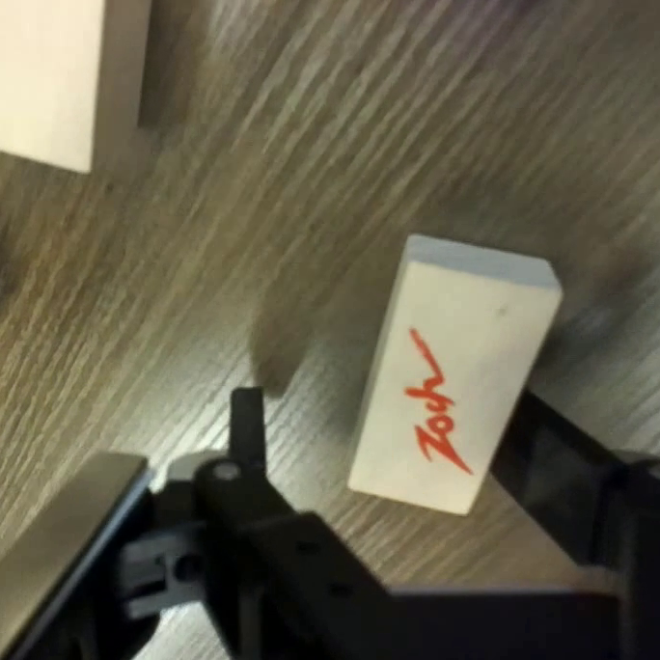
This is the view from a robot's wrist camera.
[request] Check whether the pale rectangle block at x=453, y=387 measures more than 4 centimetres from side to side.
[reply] no
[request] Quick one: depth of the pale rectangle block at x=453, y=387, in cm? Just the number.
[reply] 13.6
